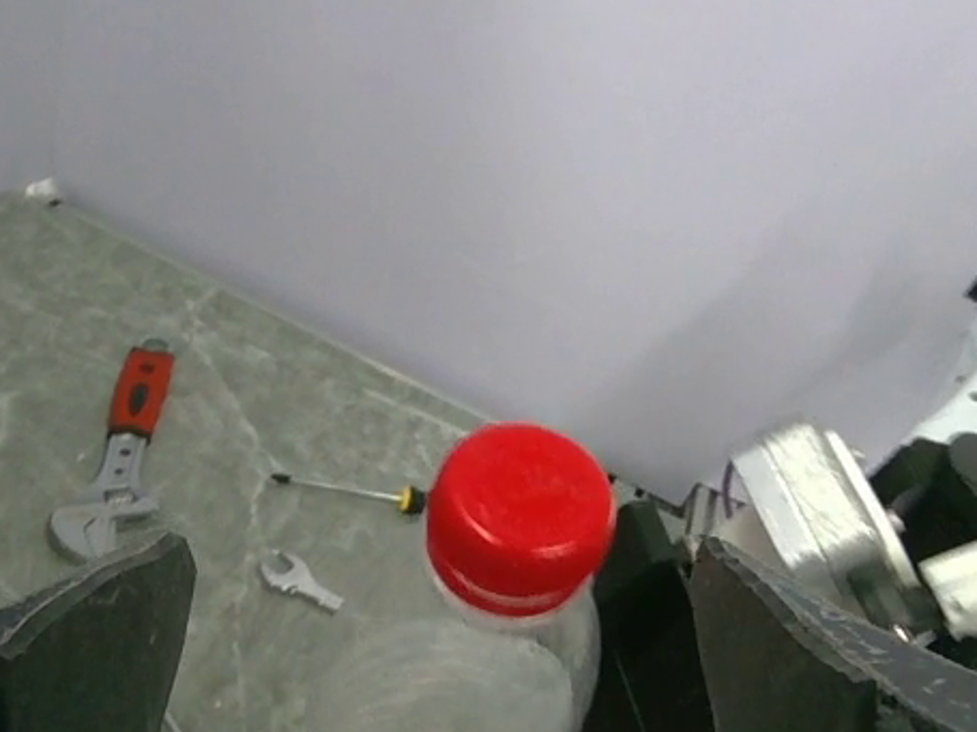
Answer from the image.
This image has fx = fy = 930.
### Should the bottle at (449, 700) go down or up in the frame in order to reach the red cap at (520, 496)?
up

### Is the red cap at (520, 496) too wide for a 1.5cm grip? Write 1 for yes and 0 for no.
1

